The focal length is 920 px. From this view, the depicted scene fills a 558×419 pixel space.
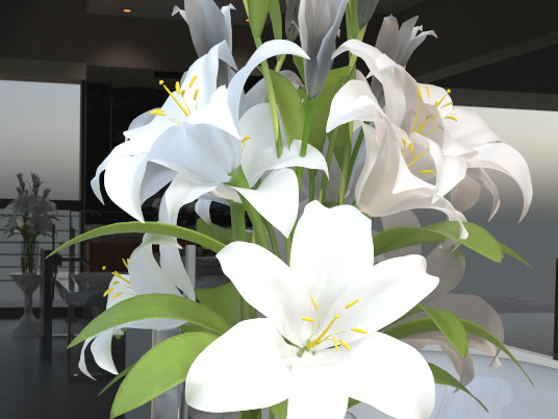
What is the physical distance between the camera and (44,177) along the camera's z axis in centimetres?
404

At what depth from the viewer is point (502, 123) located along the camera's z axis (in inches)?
186

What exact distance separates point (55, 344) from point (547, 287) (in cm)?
249

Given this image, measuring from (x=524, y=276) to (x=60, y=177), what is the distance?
2.37m

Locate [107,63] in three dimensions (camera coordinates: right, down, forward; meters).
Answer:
(-0.76, -0.65, 4.12)

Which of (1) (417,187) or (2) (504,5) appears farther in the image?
(2) (504,5)

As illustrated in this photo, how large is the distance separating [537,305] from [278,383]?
4.29m

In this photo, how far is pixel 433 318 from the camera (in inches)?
31.1

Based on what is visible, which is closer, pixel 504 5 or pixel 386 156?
pixel 386 156

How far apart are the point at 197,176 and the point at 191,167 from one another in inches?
1.9

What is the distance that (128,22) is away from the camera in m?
4.15

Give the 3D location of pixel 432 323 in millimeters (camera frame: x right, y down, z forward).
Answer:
(150, 112, 903)

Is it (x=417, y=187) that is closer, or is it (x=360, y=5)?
(x=417, y=187)

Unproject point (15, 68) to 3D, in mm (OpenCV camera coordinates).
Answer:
(-1144, -610, 4002)

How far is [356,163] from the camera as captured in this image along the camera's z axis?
1035 millimetres

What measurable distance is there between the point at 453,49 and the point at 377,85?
12.5 ft

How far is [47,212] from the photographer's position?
4.04 metres

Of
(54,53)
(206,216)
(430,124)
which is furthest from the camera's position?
(54,53)

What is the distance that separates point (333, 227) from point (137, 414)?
139 centimetres

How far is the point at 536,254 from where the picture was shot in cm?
477

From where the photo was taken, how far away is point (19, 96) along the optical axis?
4006 millimetres

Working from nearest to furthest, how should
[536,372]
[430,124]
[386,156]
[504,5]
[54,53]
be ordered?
[386,156], [430,124], [536,372], [54,53], [504,5]

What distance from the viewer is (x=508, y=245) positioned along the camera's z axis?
4722mm
